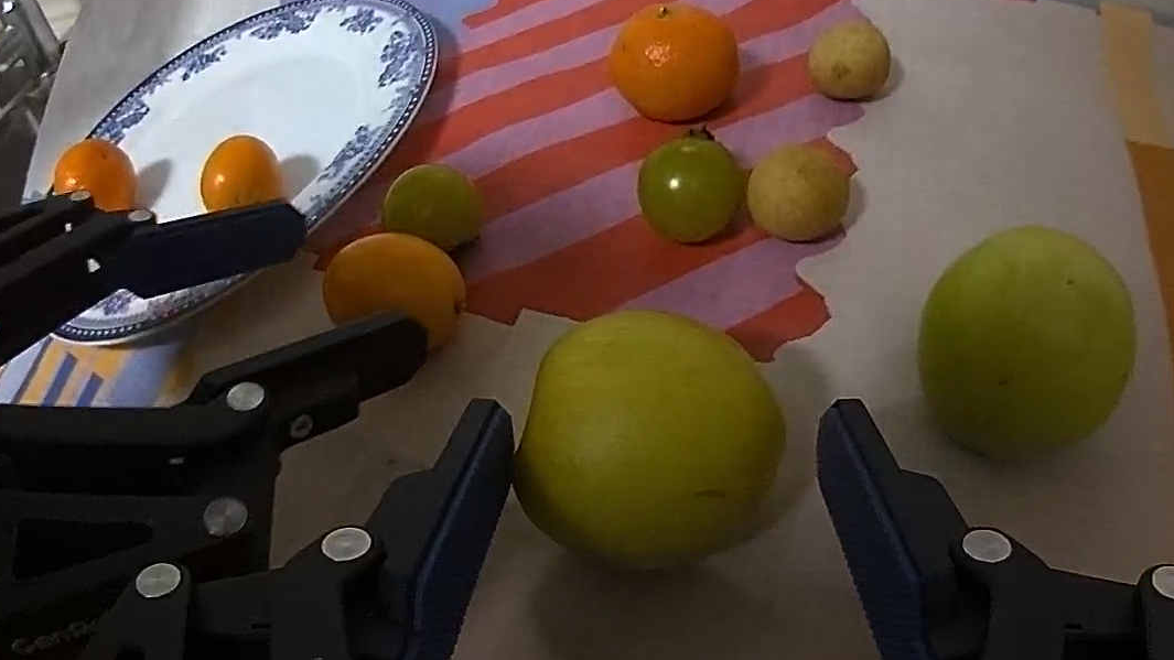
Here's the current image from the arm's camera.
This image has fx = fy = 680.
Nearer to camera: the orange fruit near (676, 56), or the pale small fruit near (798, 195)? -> the pale small fruit
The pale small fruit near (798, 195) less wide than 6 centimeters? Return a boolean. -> true
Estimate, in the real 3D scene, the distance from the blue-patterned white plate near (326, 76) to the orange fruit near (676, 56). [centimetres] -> 16.9 centimeters
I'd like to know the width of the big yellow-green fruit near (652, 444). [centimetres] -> 4.3 centimeters
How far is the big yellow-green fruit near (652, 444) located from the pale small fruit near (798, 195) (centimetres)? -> 9.0 centimeters
